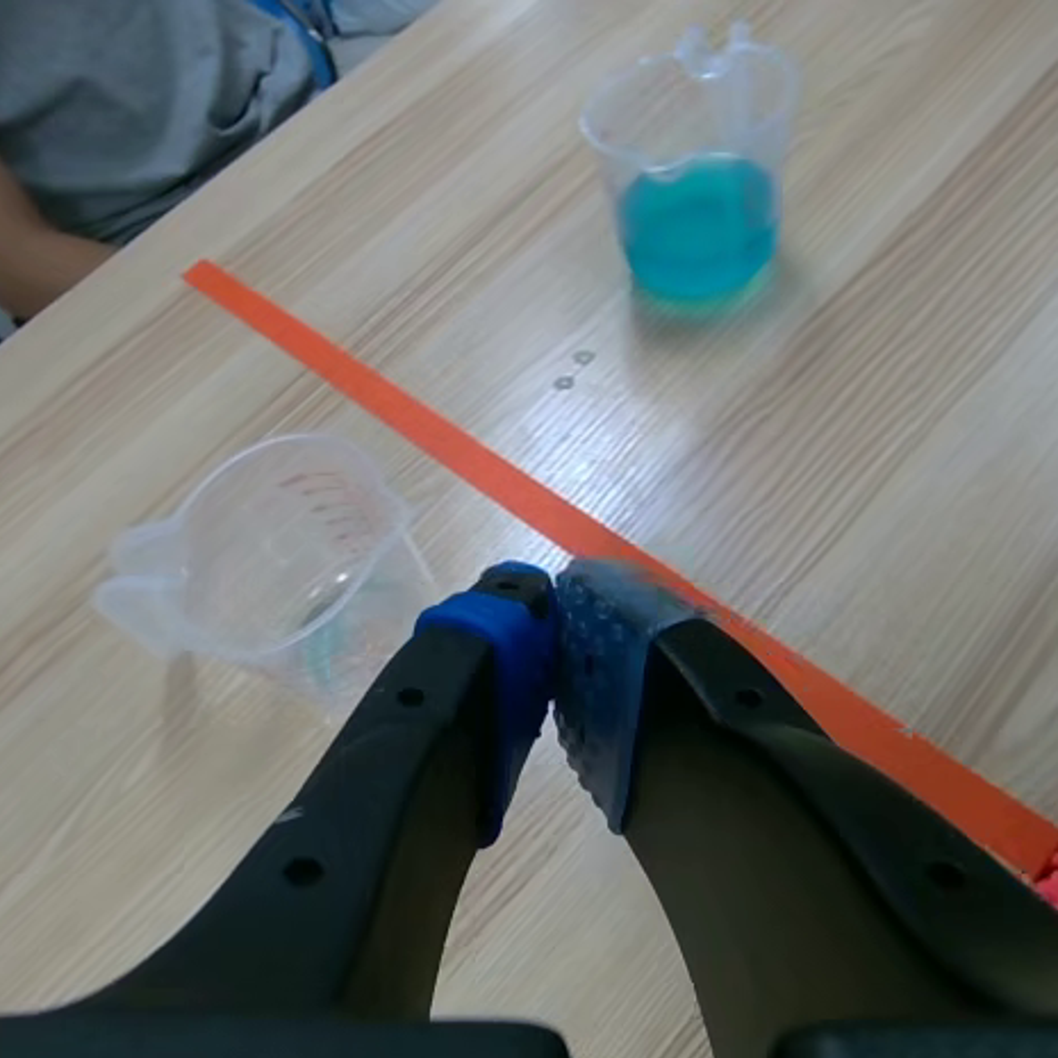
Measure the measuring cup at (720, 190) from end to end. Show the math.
Real size ≈ 11.4 cm
Edges: (672, 52), (752, 280)
Size in pixels = √((752 - 672)² + (280 - 52)²) = 242 px
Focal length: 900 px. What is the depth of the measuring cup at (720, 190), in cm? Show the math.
Depth = focal length × real size / size in pixels = 900 × 11.4 / 242 = 42.4 cm
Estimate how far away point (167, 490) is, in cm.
46.7
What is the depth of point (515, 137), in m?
0.550
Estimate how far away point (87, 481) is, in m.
0.483
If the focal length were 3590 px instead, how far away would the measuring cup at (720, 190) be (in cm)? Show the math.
Depth = focal length × real size / size in pixels = 3590 × 11.4 / 242 = 169.1 cm
